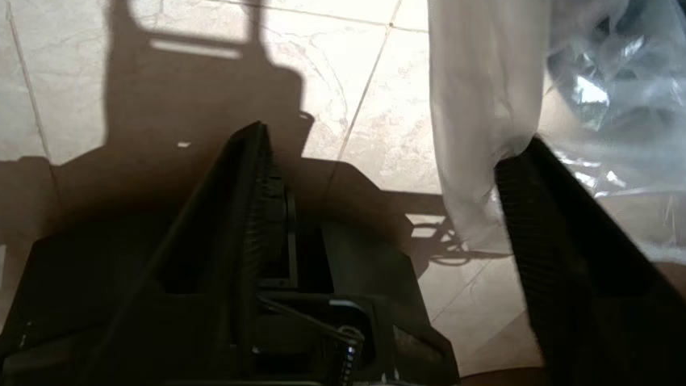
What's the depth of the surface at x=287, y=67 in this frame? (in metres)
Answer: around 0.476 m
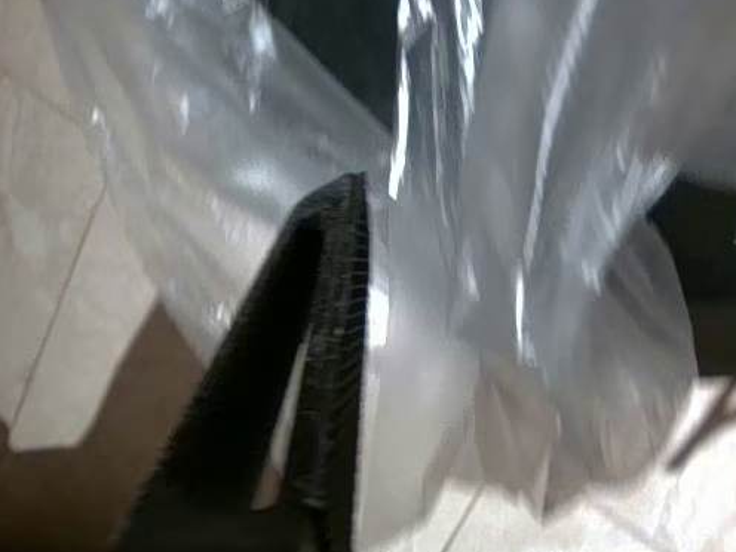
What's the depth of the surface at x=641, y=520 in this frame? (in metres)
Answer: around 0.473 m
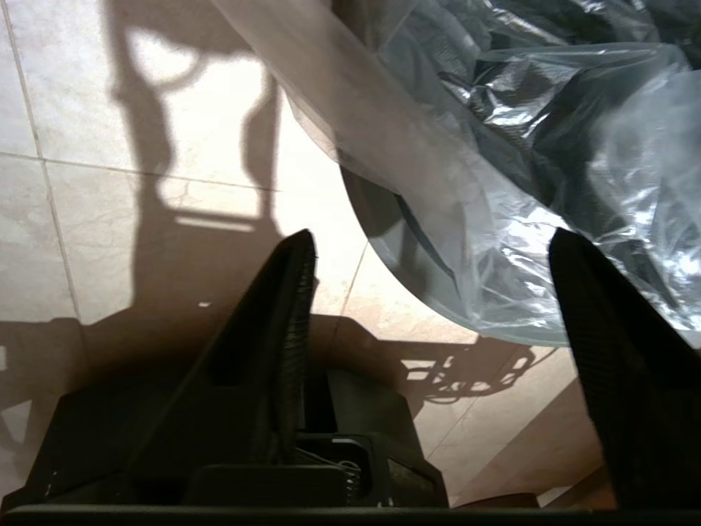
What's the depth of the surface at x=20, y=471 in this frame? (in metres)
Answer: around 0.817 m
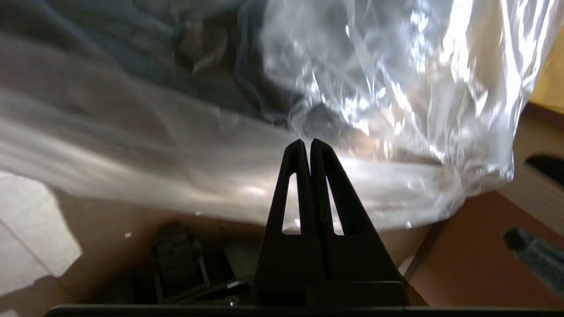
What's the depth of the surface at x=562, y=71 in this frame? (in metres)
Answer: around 0.418 m
